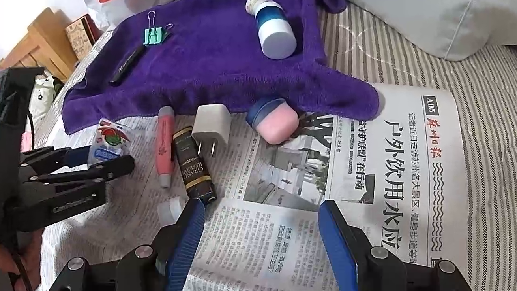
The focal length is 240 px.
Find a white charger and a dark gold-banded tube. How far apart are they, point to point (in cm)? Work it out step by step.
White charger: at (211, 126), depth: about 19.3 cm
Dark gold-banded tube: at (193, 170), depth: about 19.3 cm
Offset in the image plane: about 3.9 cm
Depth offset = 19.3 - 19.3 = 0.0 cm
Straight-line distance = sqrt(offset in the image plane^2 + depth offset^2) = sqrt(3.9^2 + 0.0^2) = 3.9 cm
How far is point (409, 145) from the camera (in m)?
0.166
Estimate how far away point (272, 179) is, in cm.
18.4
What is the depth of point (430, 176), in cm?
15.0
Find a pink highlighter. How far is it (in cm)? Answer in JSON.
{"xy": [164, 146], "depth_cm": 21.1}
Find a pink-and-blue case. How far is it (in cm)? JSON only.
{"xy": [274, 120], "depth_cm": 19.1}
